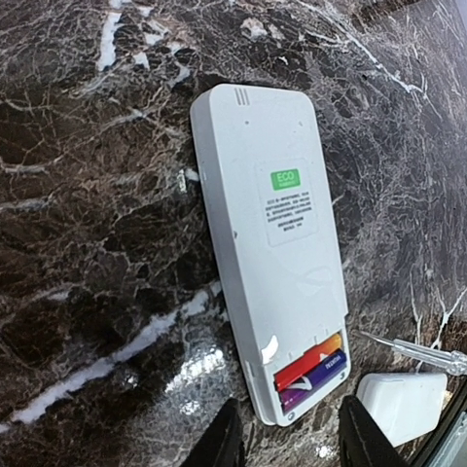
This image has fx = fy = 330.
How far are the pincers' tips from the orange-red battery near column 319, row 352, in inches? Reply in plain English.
About 1.9 inches straight-line.
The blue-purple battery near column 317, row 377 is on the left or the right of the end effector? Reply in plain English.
Pretty sure it's right.
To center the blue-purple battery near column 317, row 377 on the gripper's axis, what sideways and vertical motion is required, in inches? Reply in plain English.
It's 0.5 inches to the right and 1.0 inches down in the gripper's frame.
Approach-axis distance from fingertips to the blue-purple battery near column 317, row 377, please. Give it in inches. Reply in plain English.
1.5 inches or so.
